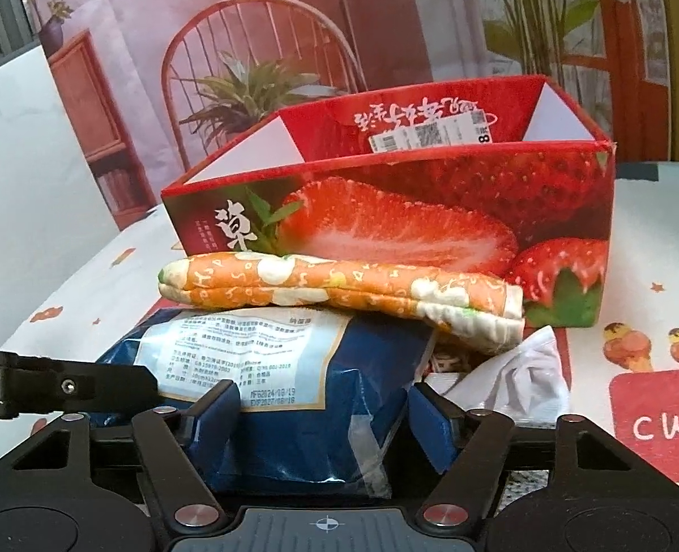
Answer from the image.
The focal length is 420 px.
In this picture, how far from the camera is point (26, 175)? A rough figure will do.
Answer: 37 inches
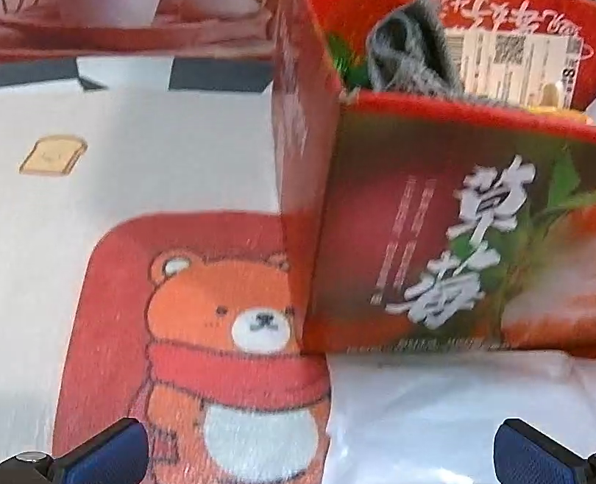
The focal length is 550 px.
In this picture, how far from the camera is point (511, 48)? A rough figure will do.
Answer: 15 inches
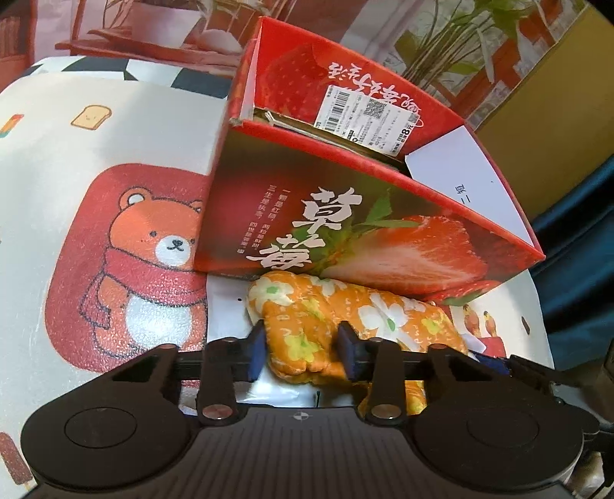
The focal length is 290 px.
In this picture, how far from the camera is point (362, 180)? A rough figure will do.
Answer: 5 inches
